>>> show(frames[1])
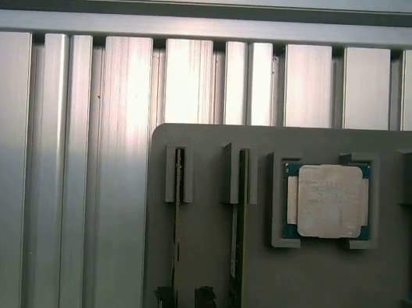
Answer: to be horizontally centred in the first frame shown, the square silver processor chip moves left.
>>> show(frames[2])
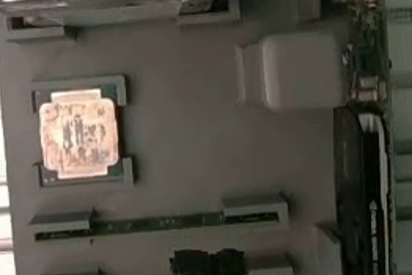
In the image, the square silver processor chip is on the left.
